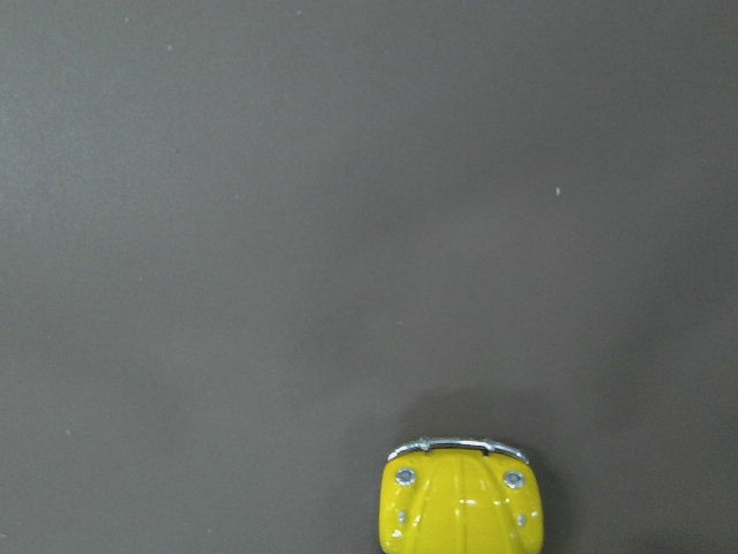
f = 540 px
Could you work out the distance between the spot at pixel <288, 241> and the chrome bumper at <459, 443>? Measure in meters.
0.087 m
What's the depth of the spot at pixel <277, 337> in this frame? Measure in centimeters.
18.2 cm
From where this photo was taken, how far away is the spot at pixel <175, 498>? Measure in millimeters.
188 mm
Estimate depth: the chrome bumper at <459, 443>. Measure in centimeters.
17.3 cm
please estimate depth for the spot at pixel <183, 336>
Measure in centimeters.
18.5 cm
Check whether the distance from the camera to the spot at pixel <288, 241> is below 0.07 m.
Nope
